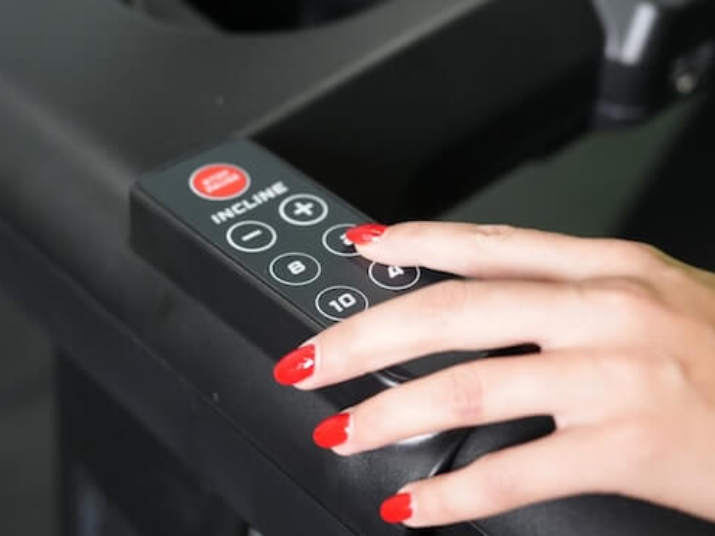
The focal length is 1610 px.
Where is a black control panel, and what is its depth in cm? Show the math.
Pixel: (265, 247)
Endpoints: (140, 178), (467, 357)
Size in the image = √((467 − 140)² + (357 − 178)²) = 373 px
Actual size ≈ 11.0 cm
Depth = focal length × actual size ÷ size in the image = 1610 × 11.0 ÷ 373 = 47.5 cm
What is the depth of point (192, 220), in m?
0.479
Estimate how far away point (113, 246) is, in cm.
51.7
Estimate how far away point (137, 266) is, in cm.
50.9
